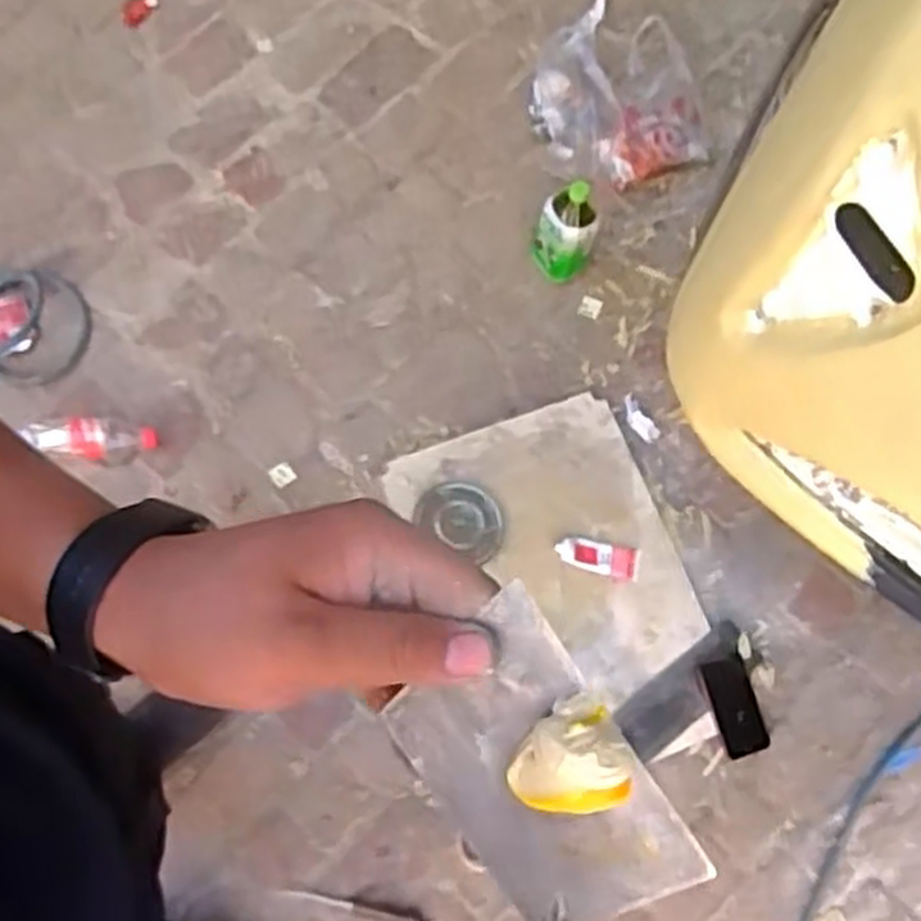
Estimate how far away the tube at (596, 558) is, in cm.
152.1
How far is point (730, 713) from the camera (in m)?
1.479
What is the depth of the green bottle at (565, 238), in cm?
155.4
